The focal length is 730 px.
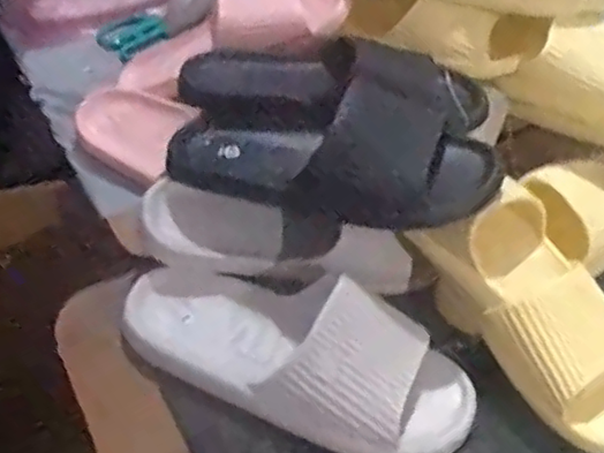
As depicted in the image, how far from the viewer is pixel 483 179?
56.9 cm

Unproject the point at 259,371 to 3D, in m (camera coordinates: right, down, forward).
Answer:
(-0.034, 0.117, 0.590)

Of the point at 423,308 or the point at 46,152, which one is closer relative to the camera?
the point at 423,308

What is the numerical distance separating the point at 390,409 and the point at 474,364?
120 millimetres

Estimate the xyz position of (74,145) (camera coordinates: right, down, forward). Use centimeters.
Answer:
(-23.3, -8.3, 73.7)

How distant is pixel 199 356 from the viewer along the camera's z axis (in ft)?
1.922

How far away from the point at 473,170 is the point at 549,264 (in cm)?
11.3

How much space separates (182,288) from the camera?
0.601 meters

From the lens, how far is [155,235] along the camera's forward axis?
593mm

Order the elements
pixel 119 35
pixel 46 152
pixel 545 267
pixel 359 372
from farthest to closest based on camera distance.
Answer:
pixel 46 152 > pixel 119 35 > pixel 545 267 > pixel 359 372

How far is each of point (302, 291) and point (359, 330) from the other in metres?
0.085

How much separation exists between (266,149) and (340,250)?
10.9 cm

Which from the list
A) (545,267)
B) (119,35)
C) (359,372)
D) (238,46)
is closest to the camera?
(359,372)

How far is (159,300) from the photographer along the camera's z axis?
0.594 m

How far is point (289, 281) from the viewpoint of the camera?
0.612 meters

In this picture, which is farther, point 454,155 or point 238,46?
point 238,46

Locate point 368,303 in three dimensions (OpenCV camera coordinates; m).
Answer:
(0.049, 0.057, 0.548)

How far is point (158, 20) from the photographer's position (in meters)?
0.859

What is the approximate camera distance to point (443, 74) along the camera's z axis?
26.64 inches

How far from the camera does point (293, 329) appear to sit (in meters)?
0.610

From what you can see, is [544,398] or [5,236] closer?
[544,398]

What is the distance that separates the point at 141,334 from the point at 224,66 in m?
0.272

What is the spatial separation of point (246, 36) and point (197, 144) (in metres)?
0.131
